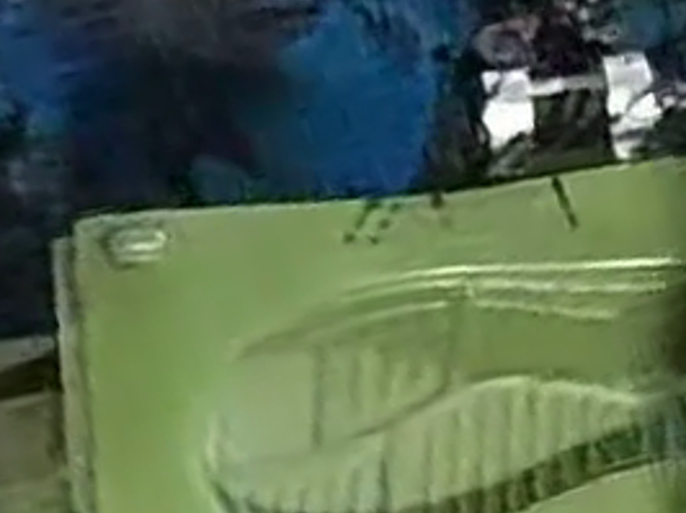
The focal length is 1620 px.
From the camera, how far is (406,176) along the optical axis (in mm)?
868

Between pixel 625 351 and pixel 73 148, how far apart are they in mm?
353

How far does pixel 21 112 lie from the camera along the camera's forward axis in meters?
0.879

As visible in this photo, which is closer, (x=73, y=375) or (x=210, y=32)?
(x=73, y=375)

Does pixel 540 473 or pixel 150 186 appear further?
pixel 150 186

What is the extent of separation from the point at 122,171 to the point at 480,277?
0.945 ft

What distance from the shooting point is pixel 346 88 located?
2.858 ft

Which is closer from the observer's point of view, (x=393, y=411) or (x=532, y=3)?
(x=393, y=411)

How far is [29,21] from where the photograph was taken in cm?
88.9

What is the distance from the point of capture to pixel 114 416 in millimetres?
602

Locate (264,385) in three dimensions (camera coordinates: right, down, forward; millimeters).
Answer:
(-30, 50, 628)

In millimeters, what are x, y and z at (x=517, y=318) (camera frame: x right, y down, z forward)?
(70, 25, 648)

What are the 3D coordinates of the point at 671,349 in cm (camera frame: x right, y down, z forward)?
(13.1, 3.7, 63.9)

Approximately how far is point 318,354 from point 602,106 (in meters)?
0.149

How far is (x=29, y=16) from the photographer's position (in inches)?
34.97

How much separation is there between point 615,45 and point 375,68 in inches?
4.99

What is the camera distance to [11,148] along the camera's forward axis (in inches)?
34.28

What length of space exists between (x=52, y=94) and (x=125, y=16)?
0.182ft

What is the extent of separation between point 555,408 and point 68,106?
1.179ft

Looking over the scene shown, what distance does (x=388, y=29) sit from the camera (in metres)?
0.860

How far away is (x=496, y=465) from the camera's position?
2.060 ft
